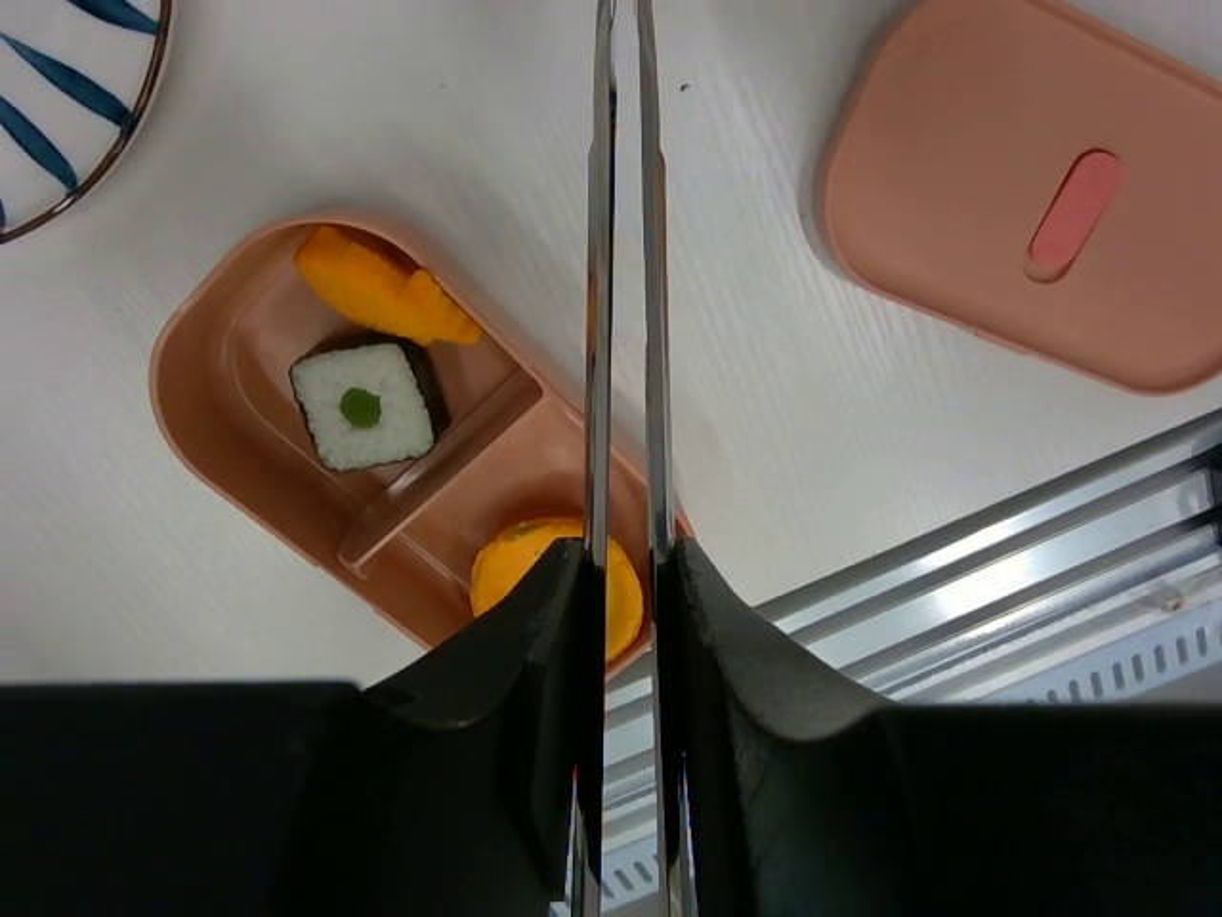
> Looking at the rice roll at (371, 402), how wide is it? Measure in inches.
About 1.7 inches across.
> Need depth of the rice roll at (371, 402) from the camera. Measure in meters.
Approximately 0.246 meters.
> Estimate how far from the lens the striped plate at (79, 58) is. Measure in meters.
0.216 meters from the camera.
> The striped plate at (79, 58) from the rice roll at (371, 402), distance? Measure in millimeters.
I get 128 millimeters.
